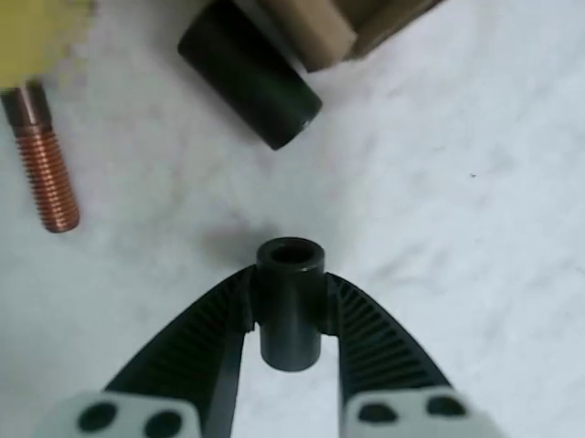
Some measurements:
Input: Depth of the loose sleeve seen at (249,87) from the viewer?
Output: 9.7 cm
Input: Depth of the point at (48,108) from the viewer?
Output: 10.8 cm
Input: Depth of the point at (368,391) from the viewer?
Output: 7.9 cm
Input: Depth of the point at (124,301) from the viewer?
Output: 12.7 cm
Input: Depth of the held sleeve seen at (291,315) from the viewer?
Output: 11.0 cm
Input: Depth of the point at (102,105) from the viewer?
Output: 10.9 cm
